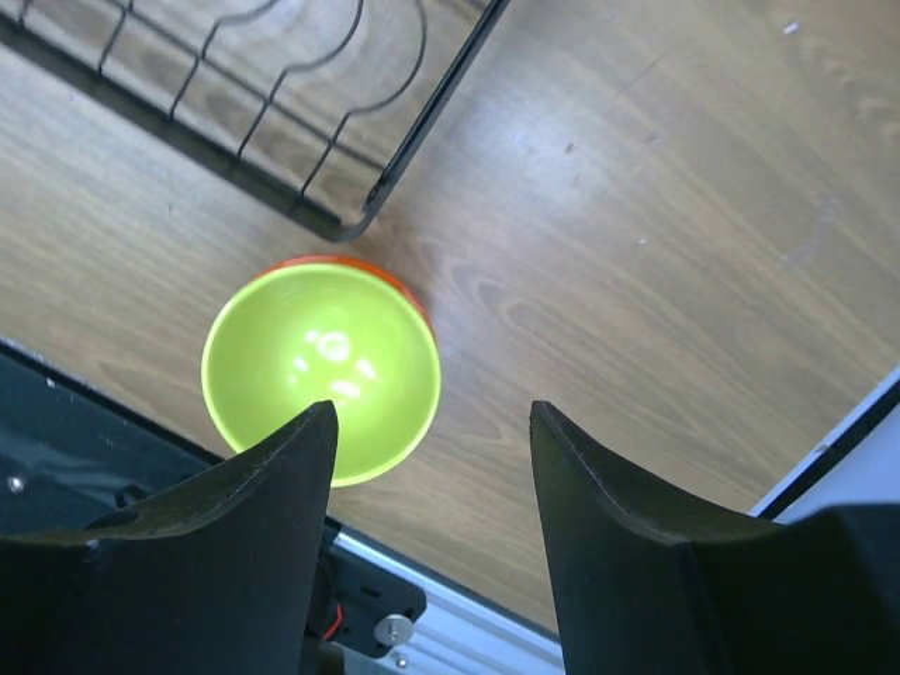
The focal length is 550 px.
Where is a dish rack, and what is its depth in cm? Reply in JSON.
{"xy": [307, 101], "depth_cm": 29.1}
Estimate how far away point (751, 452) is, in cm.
39.0
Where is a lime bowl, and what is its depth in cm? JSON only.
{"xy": [314, 331], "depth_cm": 29.5}
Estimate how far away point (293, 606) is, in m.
0.107
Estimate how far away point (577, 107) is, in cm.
30.2
